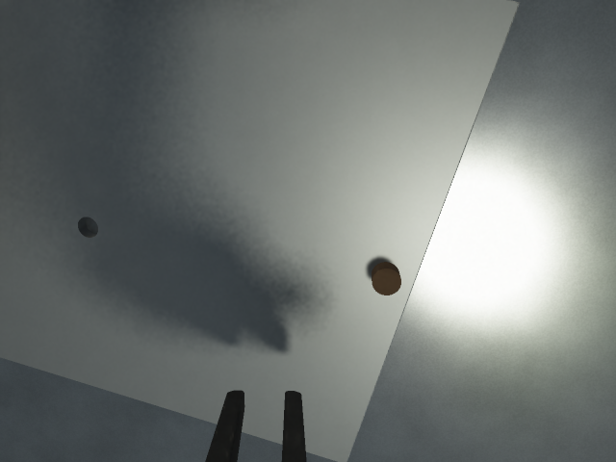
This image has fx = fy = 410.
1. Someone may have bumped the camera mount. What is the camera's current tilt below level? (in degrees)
72°
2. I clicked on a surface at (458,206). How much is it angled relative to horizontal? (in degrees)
0°
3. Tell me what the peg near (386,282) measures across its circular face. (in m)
0.01 m
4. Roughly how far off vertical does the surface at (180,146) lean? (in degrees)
90°
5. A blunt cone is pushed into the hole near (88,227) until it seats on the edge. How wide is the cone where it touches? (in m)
0.01 m
